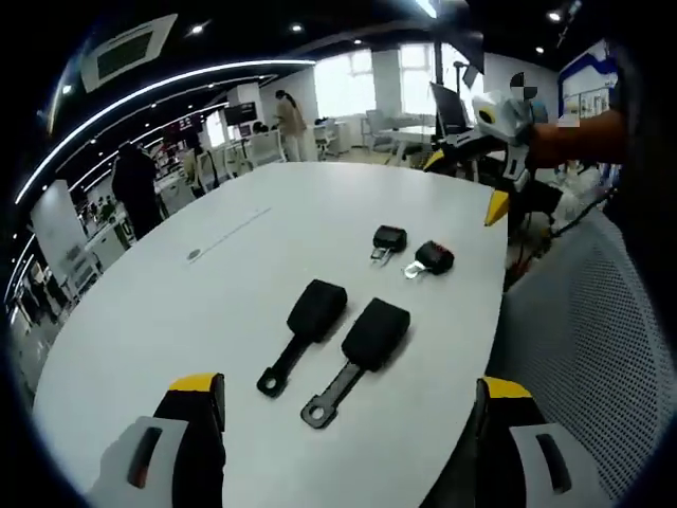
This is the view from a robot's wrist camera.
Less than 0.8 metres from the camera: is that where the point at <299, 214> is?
yep
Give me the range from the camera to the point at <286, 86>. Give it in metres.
approx. 3.851 metres
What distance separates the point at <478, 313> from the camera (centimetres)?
approx. 25.8 centimetres
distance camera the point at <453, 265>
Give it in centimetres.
approx. 33.4 centimetres
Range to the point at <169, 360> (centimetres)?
approx. 22.2 centimetres
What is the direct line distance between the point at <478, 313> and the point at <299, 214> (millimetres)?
approx. 417 millimetres
